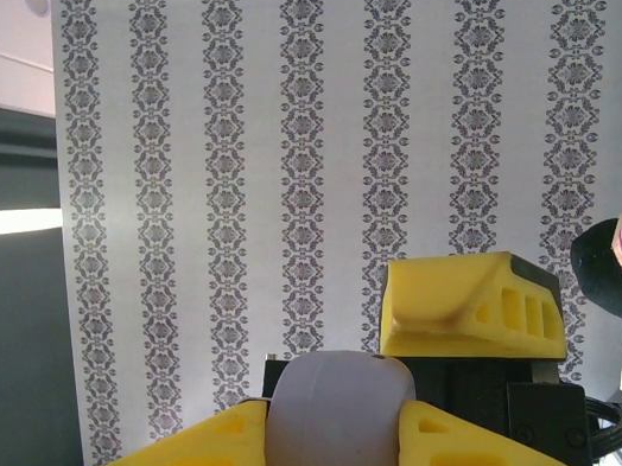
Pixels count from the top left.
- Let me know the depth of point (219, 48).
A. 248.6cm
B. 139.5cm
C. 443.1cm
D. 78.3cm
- D
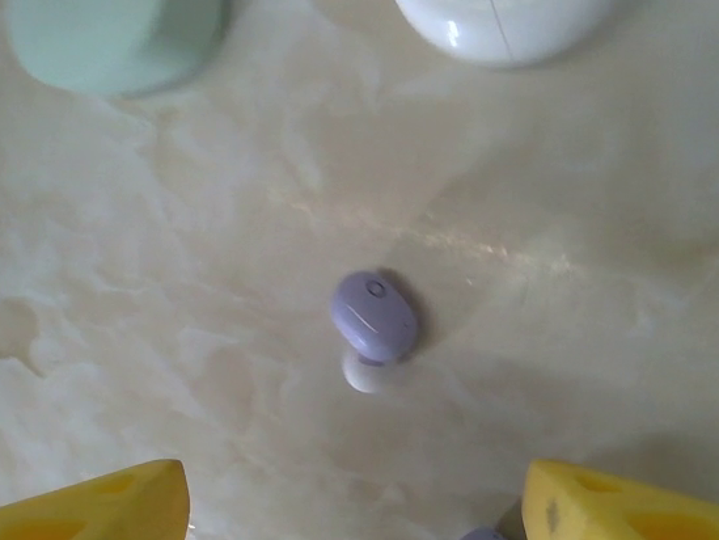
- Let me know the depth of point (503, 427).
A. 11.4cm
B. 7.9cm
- A
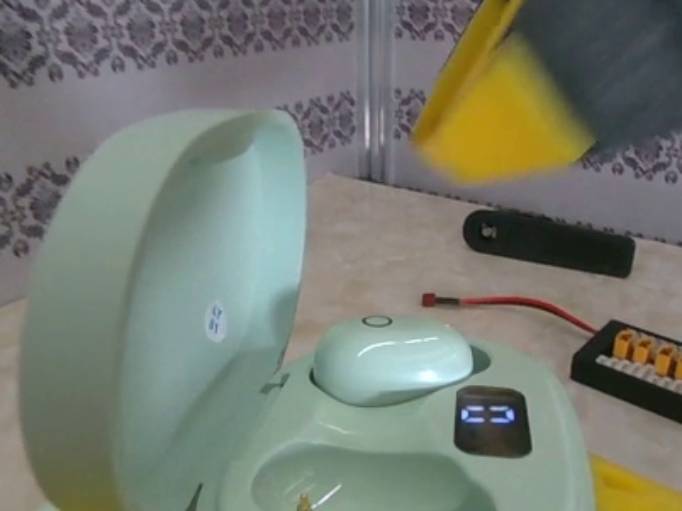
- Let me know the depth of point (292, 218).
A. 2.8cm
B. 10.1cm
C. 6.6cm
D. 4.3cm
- B
